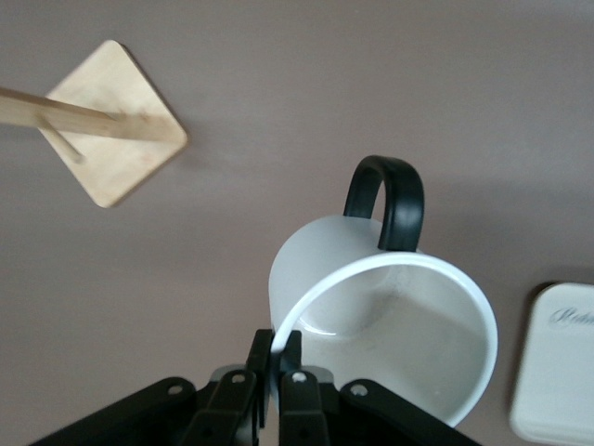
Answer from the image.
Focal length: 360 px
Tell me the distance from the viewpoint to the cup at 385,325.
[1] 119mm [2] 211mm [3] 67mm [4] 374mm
[2]
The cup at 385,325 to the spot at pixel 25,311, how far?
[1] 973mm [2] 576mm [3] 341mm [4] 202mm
[2]
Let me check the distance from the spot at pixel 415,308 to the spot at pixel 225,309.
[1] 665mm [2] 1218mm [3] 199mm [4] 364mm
[4]
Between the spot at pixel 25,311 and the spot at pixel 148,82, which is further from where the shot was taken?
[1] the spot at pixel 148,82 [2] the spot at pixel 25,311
[2]
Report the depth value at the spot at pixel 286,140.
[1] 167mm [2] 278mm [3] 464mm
[3]
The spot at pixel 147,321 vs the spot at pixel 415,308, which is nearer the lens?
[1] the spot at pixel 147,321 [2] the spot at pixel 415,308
[2]
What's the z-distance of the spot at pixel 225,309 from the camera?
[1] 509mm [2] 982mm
[1]
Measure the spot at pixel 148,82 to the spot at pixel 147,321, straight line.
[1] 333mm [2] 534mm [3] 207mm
[1]
